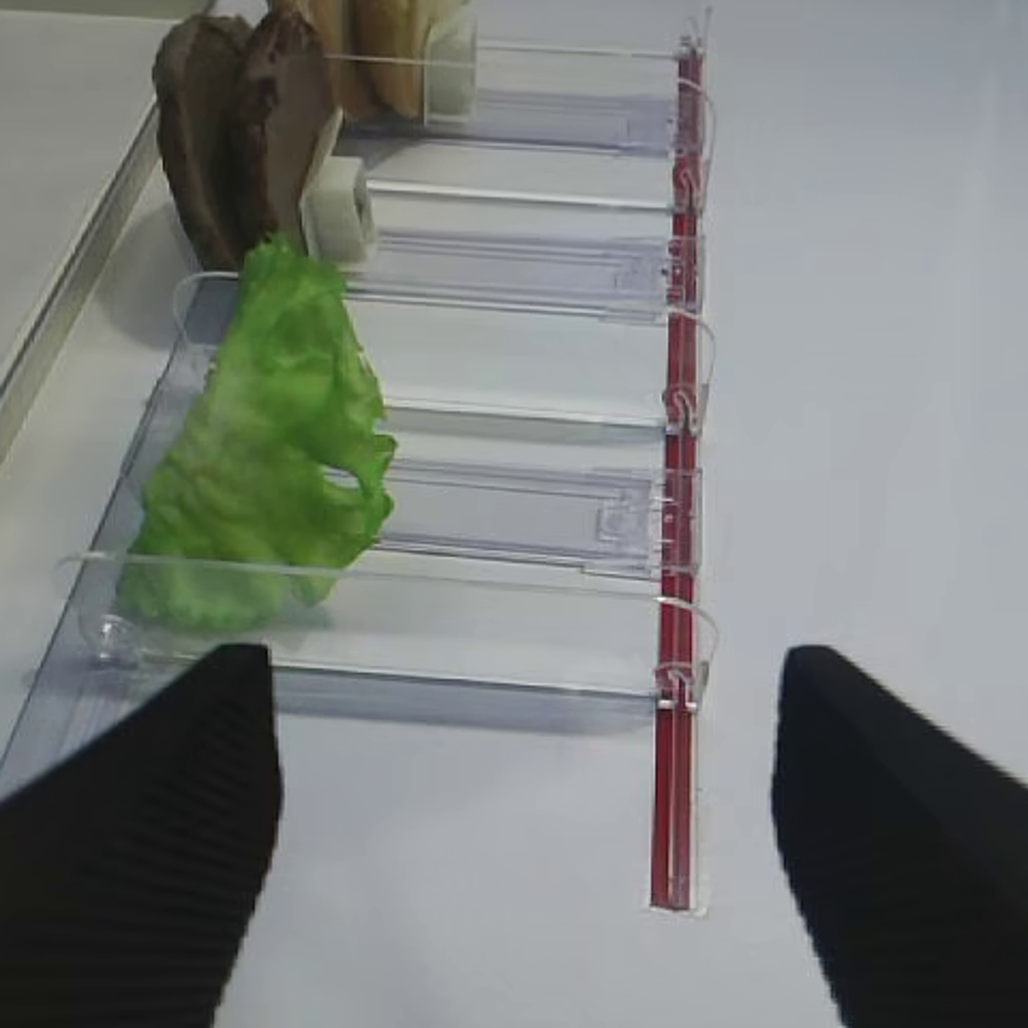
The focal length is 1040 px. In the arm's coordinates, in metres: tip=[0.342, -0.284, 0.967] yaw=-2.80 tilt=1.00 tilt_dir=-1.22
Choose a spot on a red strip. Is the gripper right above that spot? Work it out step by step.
Red strip: at (673, 737)
Going straight down, the gripper lands at: (541, 979)
Offset right in the image ≈ 0.038 m
Offset up in the image ≈ 0.063 m
Image right, in the arm's axes = (cos(yaw), sin(yaw)) = (cos(-2.80), sin(-2.80)) = (-0.942, -0.335)
Image up, in the arm's axes = (-sin(yaw), cos(yaw)) = (0.335, -0.942)
Move = offset right × image right + offset up × image up = 0.038 × (-0.942, -0.335) + 0.063 × (0.335, -0.942) = (-0.015, -0.072) m
Goal = tip + move = (0.342, -0.284) + (-0.015, -0.072) = (0.327, -0.356) m
Distance to move = √((-0.015)² + (-0.072)²) = 0.074 m
Lined up (within 0.02 m)? 0.074 ≥ 0.02, so no
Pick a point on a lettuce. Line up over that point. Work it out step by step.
Lettuce: at (288, 412)
Going straight down, the gripper lands at: (541, 979)
Offset right in the image ≈ -0.067 m
Offset up in the image ≈ 0.128 m
Image right, in the arm's axes = (cos(yaw), sin(yaw)) = (cos(-2.80), sin(-2.80)) = (-0.942, -0.335)
Image up, in the arm's axes = (-sin(yaw), cos(yaw)) = (0.335, -0.942)
Move = offset right × image right + offset up × image up = -0.067 × (-0.942, -0.335) + 0.128 × (0.335, -0.942) = (0.106, -0.098) m
Goal = tip + move = (0.342, -0.284) + (0.106, -0.098) = (0.448, -0.382) m
Distance to move = √(0.106² + (-0.098)²) = 0.144 m
Lined up before moving (within 0.02 m)? 0.144 ≥ 0.02, so no
